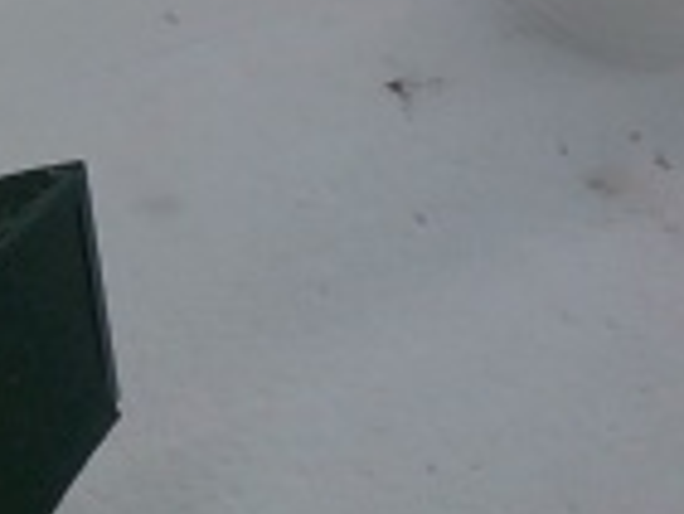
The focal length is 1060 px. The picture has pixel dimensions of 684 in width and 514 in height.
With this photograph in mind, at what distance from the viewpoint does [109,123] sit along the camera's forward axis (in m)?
0.216

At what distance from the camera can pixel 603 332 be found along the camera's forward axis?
0.173 meters

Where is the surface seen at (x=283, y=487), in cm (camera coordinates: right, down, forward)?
(-0.7, 3.2, 15.1)

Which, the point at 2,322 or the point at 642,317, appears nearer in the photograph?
the point at 2,322

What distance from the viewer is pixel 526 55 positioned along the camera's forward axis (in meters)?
0.241

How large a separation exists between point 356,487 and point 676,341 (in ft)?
0.199

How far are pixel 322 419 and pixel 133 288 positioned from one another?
4.2 cm

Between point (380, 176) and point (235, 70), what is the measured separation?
48mm

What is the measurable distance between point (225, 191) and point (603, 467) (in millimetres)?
87

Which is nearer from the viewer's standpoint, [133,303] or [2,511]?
[2,511]

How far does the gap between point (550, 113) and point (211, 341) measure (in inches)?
3.67

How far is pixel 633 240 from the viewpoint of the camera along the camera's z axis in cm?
19.2

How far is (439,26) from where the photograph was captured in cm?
25.0

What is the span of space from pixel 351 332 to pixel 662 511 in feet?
0.185

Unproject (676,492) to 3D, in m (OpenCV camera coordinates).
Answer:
(0.049, 0.034, 0.150)

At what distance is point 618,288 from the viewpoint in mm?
182

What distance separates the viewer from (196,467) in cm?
15.3

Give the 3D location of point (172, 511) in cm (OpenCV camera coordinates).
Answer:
(-2.2, 3.4, 14.8)

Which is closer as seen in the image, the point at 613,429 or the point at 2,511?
the point at 2,511

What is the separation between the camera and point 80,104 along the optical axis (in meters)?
0.220

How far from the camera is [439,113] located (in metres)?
0.221
